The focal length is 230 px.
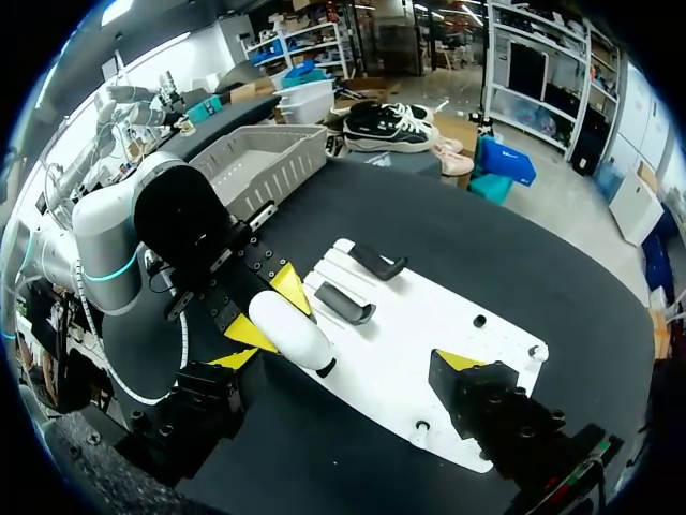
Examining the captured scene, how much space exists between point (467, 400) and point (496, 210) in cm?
33.2

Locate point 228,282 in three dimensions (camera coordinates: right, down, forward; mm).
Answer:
(-88, 10, 151)

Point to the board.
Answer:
(430, 322)

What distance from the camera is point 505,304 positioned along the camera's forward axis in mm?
219

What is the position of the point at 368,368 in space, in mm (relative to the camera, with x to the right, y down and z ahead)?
(20, 98, 208)

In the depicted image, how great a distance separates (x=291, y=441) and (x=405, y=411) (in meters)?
0.12

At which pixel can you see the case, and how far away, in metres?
(288, 326), 0.105 metres

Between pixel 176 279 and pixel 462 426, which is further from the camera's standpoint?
pixel 176 279

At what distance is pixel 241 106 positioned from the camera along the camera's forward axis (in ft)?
3.59

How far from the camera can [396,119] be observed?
0.56 metres

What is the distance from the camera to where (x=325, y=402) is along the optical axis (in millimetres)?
201

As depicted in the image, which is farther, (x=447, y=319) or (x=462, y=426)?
(x=447, y=319)

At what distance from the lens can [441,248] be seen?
27.5 cm

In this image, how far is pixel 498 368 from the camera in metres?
0.07

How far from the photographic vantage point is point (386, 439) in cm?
17.2

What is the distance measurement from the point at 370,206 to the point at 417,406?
0.906ft

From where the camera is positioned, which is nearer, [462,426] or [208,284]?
[462,426]

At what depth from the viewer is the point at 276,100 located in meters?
1.04

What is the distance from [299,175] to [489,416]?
420mm
